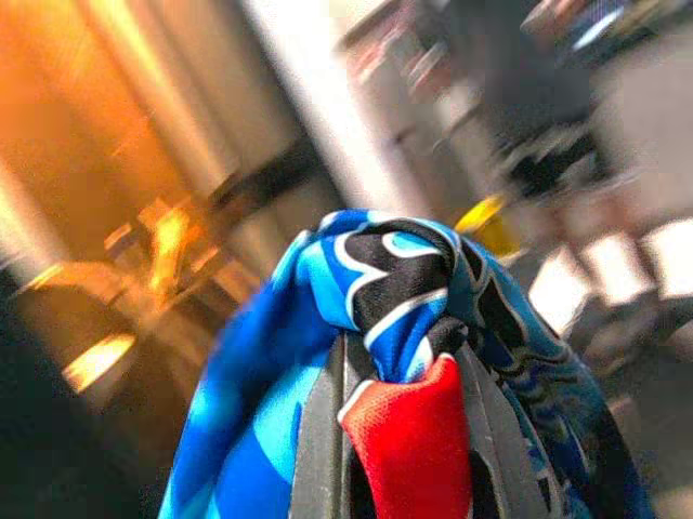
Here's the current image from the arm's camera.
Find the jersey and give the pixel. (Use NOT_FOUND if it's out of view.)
column 380, row 292
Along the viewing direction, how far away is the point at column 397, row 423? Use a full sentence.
From the lens, the point at column 397, row 423 is about 6.2 cm away.
